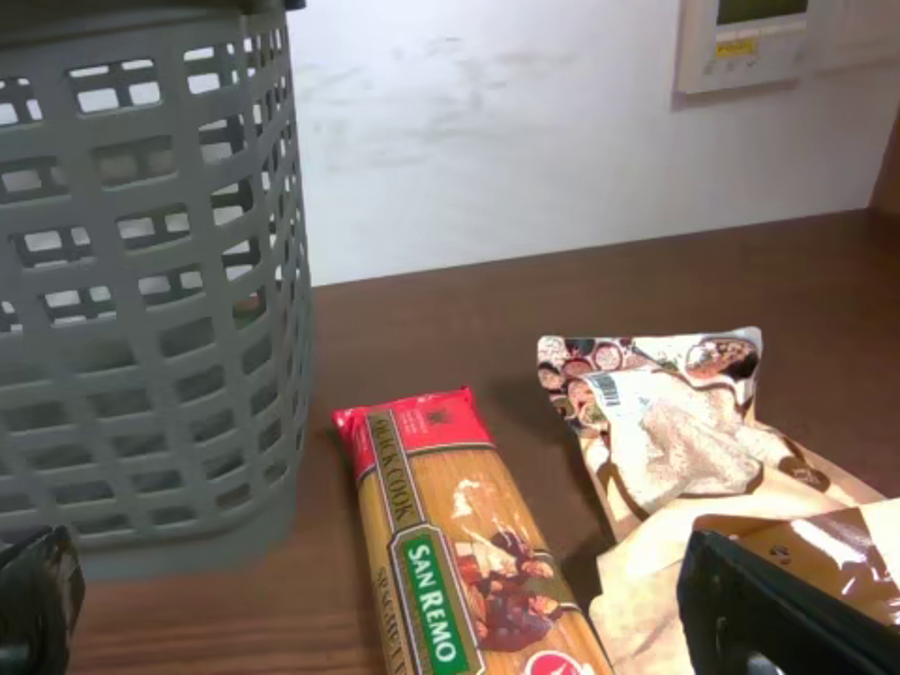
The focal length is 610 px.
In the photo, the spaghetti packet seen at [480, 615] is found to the right of the gripper.
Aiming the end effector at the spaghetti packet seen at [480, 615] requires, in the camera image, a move down.
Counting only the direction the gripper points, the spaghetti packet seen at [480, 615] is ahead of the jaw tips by 3.9 inches.
